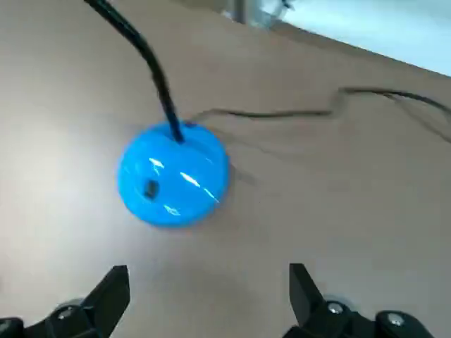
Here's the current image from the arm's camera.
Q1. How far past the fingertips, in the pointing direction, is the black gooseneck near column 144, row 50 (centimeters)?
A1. 8 cm

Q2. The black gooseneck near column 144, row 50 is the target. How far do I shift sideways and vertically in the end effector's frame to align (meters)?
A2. 0.06 m to the left, 0.14 m up

